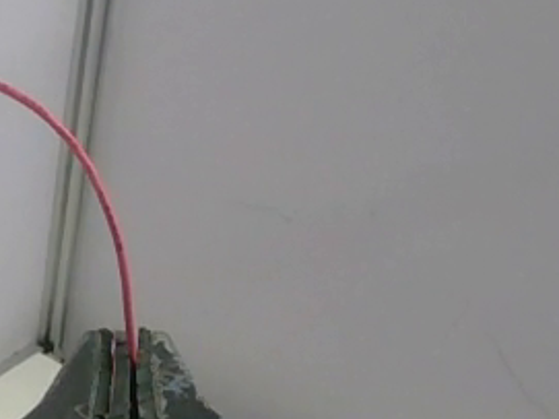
[request] Camera-to-point at (x=329, y=188) range, in inches? Tell me briefly.
[reply] About 37.0 in from the camera.
[request] Estimate depth: the point at (x=331, y=349). In inches, please. Tell me briefly.
[reply] About 39.2 in.
[request] Can you tell how far the point at (x=153, y=281) is from the camera, in inches? Answer in a sentence.
[reply] I'd estimate 42.0 in.
[request] Would the point at (x=27, y=228) be farther from the viewpoint than the point at (x=329, y=62)? Reply YES or NO.
[reply] YES
